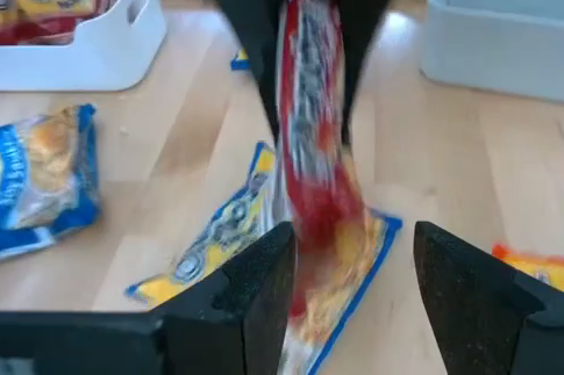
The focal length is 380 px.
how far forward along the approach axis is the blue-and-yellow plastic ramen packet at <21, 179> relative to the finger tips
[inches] 6.7 inches
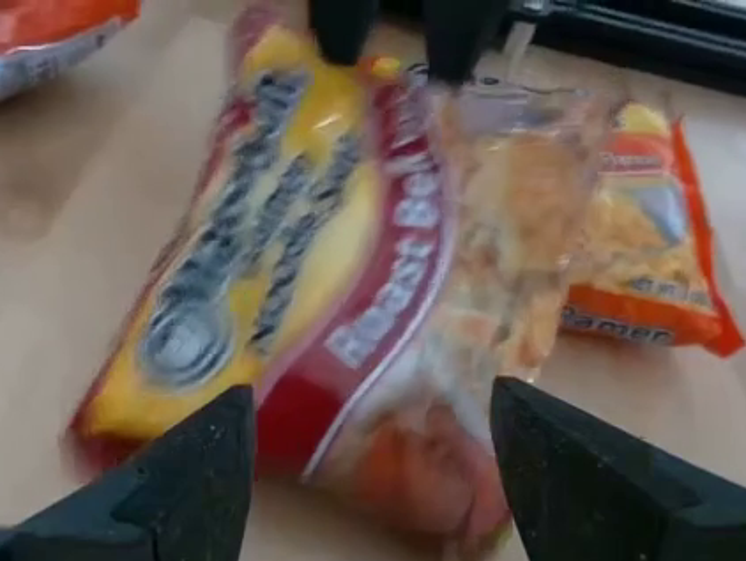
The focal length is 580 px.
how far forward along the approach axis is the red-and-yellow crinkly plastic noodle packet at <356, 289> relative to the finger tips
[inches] 1.2 inches
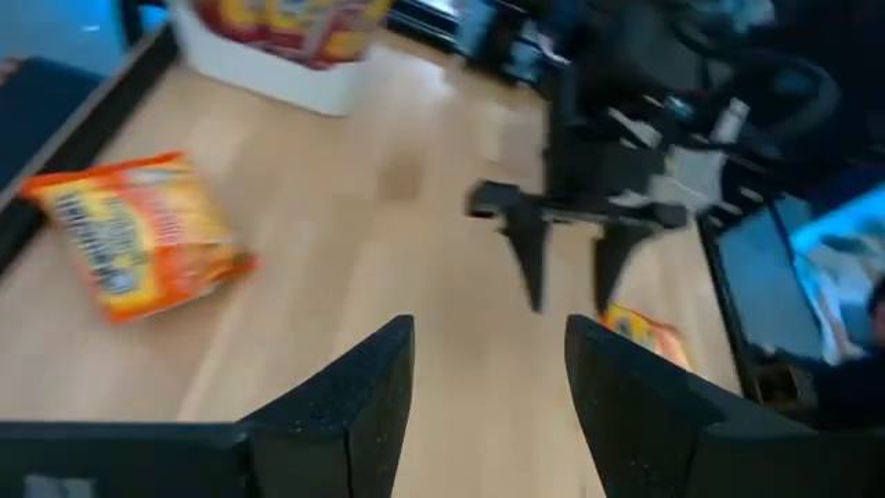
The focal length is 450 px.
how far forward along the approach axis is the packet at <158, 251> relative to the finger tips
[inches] 8.8 inches
